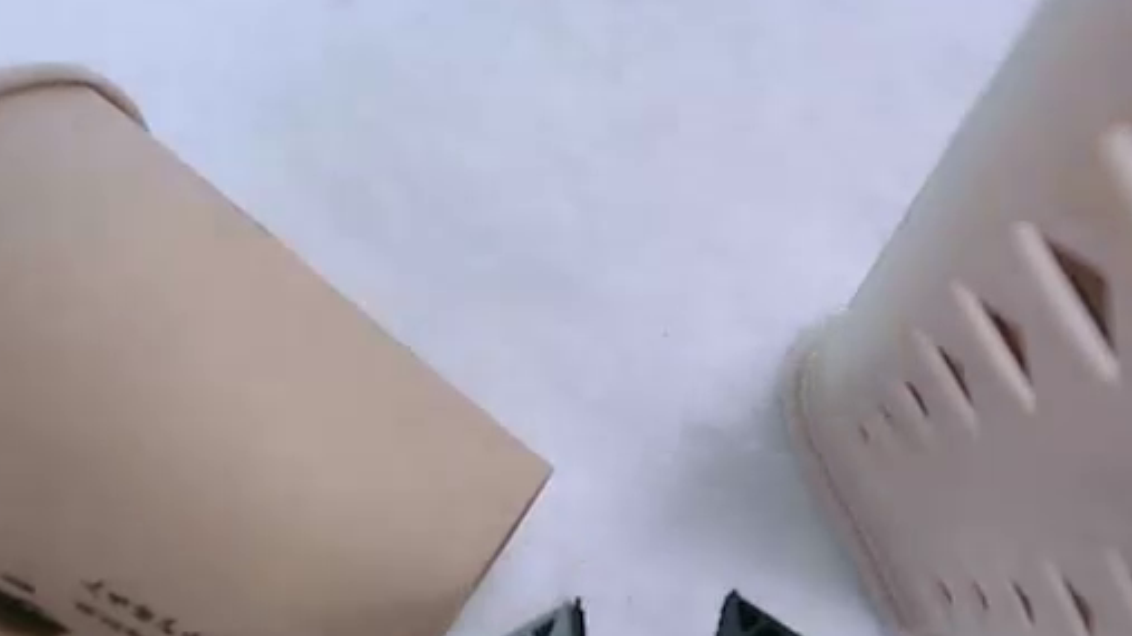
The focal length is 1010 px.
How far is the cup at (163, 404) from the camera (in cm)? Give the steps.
True span ≈ 5.7 cm
Edges: (2, 592), (294, 254)
Span in pixels = √((294 - 2)² + (592 - 254)²) = 447 px
Distance = focal length · true span / span in pixels = 1010 · 5.7 / 447 = 12.9 cm
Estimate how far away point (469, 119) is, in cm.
18.2
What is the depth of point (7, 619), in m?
0.140
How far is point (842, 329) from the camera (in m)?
0.150
